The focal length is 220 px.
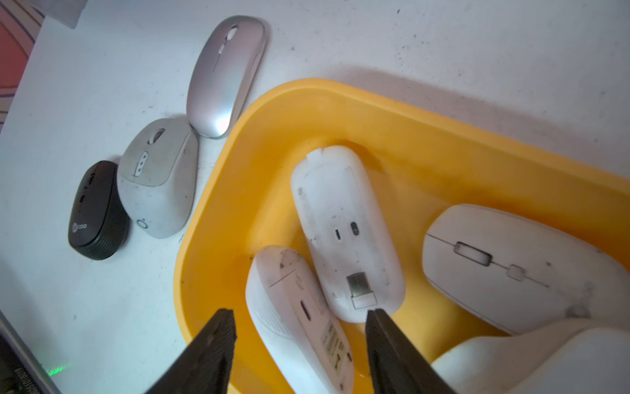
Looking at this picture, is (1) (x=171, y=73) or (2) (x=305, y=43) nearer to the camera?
(2) (x=305, y=43)

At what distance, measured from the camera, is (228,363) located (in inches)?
3.48

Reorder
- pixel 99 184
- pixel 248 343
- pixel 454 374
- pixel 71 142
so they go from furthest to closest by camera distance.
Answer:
pixel 71 142 > pixel 99 184 > pixel 248 343 > pixel 454 374

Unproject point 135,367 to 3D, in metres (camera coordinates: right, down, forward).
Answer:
(-0.168, 0.159, 0.218)

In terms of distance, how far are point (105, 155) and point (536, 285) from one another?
0.397 metres

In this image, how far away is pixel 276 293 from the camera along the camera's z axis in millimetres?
126

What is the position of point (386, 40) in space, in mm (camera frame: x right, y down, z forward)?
(69, -123, 186)

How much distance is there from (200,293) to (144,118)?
0.209 m

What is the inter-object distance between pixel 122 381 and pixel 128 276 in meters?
0.094

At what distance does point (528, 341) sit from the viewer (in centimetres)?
10.2

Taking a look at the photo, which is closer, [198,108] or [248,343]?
[248,343]

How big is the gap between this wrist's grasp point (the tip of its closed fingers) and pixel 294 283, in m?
0.044

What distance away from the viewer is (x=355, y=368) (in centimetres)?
15.8

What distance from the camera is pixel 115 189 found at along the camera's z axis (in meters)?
0.239

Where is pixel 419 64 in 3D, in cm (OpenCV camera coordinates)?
(9.3, -9.8, 17.7)

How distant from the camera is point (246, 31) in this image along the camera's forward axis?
8.11 inches

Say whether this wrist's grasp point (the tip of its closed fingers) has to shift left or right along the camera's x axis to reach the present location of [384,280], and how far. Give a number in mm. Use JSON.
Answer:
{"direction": "right", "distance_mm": 48}

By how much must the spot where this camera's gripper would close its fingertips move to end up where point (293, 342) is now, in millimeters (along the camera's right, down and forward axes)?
(-6, 21, 21)

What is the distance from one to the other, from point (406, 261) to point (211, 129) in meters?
0.203

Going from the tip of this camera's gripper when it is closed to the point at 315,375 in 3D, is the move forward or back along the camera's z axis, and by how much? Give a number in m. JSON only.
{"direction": "forward", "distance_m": 0.019}

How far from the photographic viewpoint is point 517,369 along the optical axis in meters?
0.098

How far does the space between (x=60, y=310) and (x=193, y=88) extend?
284mm

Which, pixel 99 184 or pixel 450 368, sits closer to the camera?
pixel 450 368

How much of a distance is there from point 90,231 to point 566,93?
0.413m

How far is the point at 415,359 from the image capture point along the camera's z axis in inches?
2.61

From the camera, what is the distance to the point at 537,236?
0.389 feet

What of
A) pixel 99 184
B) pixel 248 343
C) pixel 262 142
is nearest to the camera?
pixel 248 343
